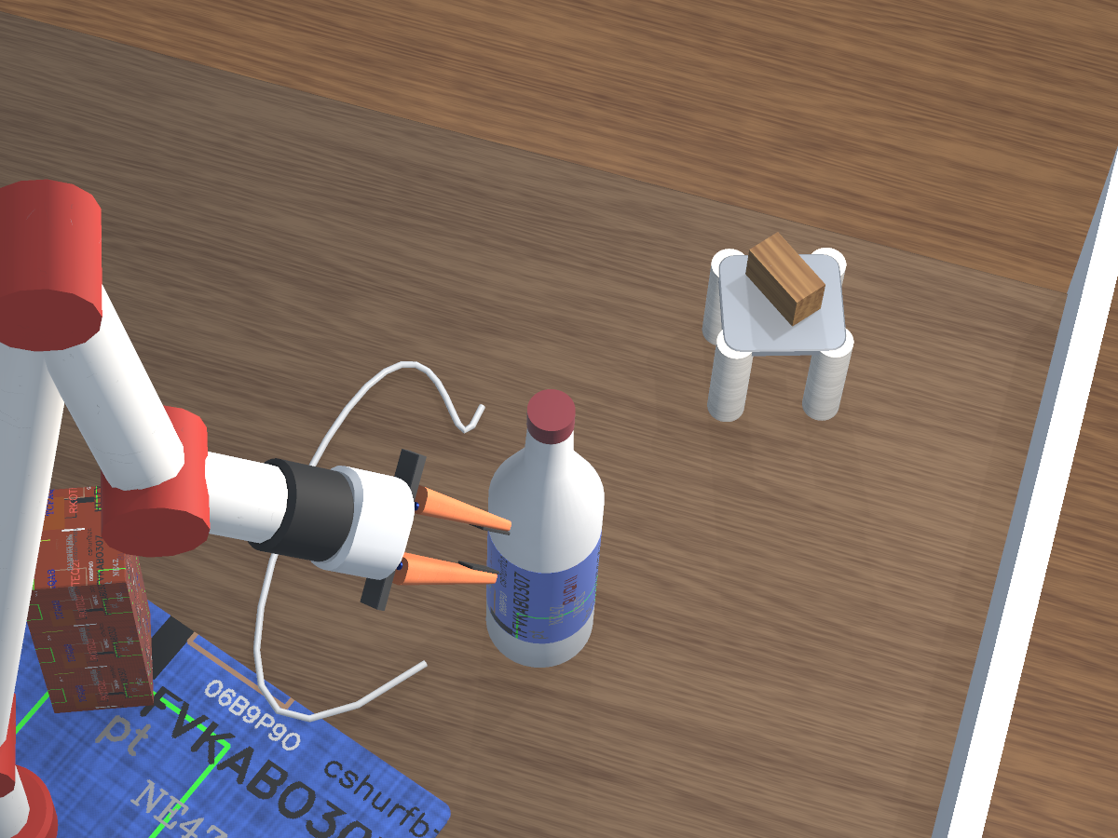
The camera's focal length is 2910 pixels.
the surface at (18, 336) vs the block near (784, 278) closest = surface at (18, 336)
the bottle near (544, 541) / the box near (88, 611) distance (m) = 0.30
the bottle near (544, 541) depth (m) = 1.88
